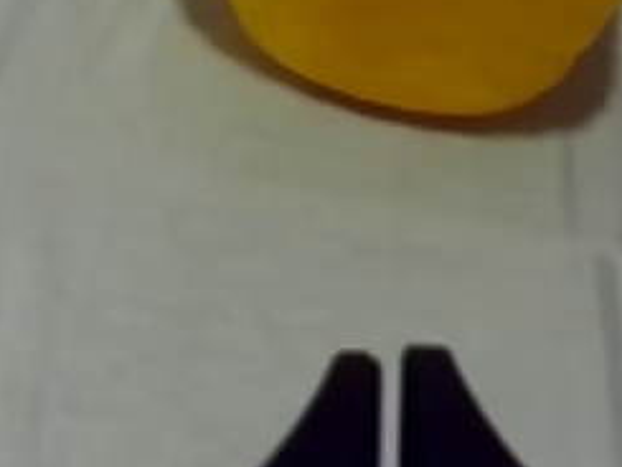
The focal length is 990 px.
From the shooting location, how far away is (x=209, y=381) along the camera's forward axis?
28.7cm

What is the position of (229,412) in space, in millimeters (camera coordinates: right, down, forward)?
(-24, 52, 282)

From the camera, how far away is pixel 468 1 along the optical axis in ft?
1.00

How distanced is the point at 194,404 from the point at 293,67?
0.458ft

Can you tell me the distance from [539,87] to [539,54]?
2.6 cm

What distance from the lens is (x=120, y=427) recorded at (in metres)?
0.27

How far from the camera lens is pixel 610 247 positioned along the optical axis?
33.7cm

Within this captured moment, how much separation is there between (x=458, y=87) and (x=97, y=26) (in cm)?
14.2

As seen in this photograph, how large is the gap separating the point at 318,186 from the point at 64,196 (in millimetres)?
86

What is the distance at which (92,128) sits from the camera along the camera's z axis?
343 mm

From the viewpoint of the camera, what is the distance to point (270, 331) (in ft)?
0.98

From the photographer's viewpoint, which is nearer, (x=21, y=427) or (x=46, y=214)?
(x=21, y=427)

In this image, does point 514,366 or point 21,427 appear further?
point 514,366

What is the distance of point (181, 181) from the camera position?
332 millimetres

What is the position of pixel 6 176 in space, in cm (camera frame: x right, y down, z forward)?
(-10.4, -1.9, 32.4)

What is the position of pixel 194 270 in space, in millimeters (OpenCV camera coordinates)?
(-37, 12, 311)

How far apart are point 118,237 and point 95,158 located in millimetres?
35

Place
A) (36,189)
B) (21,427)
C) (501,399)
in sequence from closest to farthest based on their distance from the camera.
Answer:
1. (21,427)
2. (501,399)
3. (36,189)

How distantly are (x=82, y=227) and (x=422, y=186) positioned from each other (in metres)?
0.12

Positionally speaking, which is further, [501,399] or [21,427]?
[501,399]

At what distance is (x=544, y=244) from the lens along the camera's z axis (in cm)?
33.4

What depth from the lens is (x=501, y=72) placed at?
0.34 metres

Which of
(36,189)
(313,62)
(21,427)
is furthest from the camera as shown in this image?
(313,62)
